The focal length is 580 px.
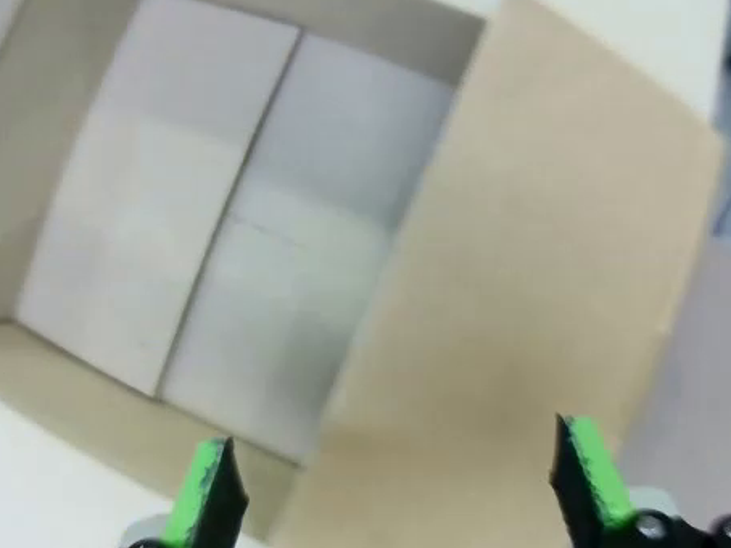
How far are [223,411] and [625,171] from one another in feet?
0.851

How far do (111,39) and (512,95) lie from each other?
280 millimetres

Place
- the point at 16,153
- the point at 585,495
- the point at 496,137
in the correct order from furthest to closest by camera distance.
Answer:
the point at 16,153 > the point at 496,137 > the point at 585,495

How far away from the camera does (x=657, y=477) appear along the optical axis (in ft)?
1.034

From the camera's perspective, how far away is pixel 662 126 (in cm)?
21.3

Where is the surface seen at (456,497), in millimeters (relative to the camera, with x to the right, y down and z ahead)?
(35, 85, 212)

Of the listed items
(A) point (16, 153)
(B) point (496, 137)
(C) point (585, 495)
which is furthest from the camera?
(A) point (16, 153)

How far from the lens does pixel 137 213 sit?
351mm

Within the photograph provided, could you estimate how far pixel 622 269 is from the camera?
21.2 centimetres

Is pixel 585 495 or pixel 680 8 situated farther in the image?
pixel 680 8

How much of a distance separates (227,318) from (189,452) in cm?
8.9

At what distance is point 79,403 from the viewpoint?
28.7 centimetres

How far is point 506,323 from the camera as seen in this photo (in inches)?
8.18

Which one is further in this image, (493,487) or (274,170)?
(274,170)

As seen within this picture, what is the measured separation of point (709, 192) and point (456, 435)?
0.483ft

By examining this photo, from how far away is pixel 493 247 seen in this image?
0.205 metres

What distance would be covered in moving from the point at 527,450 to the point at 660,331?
2.92 inches

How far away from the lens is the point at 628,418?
8.70 inches

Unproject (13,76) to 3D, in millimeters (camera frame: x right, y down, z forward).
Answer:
(-198, -114, 278)

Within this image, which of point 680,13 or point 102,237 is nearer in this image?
point 680,13

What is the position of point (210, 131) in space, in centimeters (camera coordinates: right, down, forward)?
(-9.6, -8.9, 34.8)

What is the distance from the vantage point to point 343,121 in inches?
13.49

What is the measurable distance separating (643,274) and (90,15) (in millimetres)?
340
